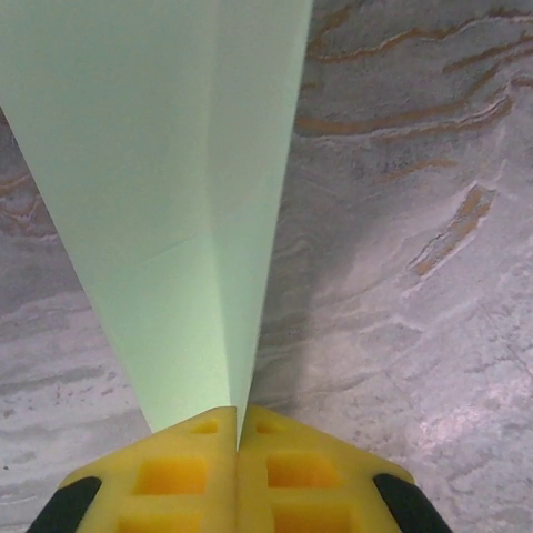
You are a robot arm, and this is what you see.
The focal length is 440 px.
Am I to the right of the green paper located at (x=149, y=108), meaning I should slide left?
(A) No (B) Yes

(B)

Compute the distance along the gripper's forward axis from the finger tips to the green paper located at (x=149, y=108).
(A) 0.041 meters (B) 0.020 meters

(A)

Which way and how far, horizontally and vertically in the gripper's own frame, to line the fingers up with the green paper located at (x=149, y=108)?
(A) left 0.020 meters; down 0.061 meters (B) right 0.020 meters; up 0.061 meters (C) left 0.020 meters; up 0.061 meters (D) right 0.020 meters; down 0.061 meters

(C)

